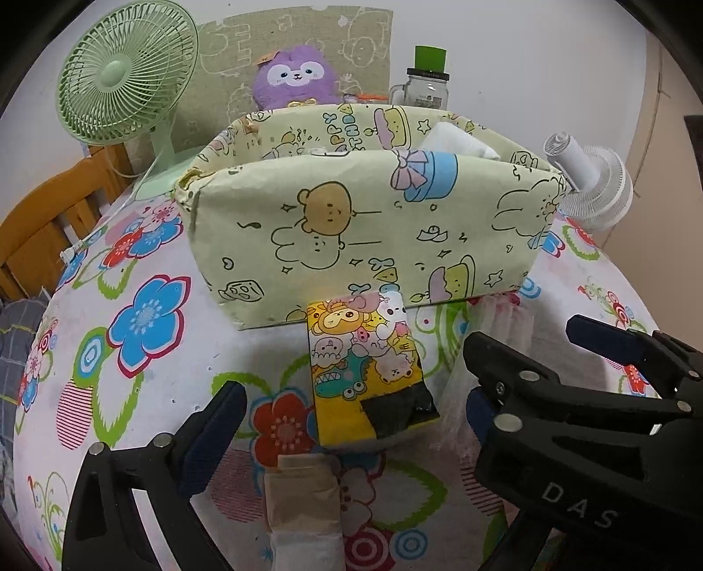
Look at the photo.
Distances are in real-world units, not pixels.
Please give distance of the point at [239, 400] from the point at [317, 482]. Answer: 4.6 cm
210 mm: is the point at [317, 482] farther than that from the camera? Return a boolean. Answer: false
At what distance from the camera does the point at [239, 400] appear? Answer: 9.8 cm
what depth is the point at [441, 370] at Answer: 14.0 cm
